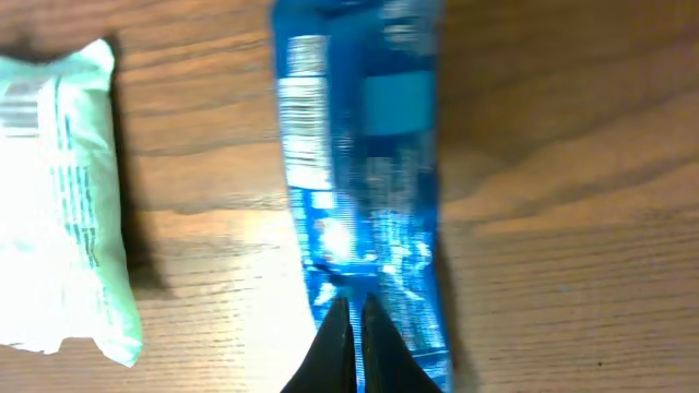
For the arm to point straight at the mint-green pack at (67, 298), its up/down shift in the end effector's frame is 2.3 cm down.
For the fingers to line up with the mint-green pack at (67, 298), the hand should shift 10.9 cm left.
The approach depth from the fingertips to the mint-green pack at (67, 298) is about 3.5 cm.
